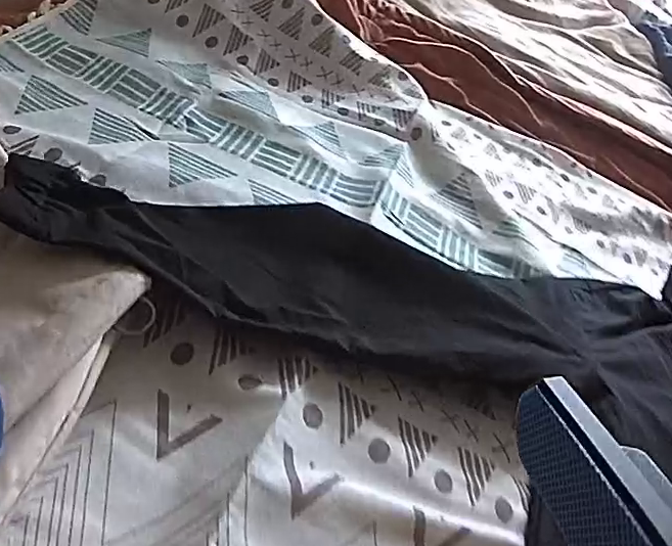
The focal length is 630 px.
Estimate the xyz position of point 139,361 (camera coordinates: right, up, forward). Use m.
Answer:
(-0.106, -0.050, 0.333)

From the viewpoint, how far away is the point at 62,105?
19.74 inches

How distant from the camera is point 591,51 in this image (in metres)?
1.16

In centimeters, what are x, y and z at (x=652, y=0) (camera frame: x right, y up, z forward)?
(92.4, 73.0, 151.6)

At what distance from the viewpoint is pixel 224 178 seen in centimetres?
50.4

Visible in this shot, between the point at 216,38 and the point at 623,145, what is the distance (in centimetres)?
61.3

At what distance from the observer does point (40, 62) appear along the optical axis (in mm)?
531

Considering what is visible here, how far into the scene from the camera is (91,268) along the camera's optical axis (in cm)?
31.3

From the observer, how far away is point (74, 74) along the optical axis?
0.54 meters

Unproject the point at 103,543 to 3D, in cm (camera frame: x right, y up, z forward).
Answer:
(-9.7, -12.2, 24.7)

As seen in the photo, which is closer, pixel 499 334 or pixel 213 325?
pixel 213 325

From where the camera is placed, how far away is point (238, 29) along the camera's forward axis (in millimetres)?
683

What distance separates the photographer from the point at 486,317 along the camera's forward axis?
45.3 cm

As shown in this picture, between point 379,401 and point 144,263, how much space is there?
162mm

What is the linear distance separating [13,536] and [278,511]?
123 mm

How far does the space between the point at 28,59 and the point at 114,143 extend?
0.15 m

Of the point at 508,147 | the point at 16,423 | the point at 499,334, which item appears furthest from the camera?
the point at 508,147

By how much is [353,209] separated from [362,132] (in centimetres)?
15.2

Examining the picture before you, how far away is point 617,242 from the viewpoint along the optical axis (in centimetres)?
69.9

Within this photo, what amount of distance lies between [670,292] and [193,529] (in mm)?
545

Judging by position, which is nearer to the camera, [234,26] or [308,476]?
[308,476]

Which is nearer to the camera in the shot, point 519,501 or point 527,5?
point 519,501

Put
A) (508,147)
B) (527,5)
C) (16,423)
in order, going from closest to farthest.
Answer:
(16,423) → (508,147) → (527,5)
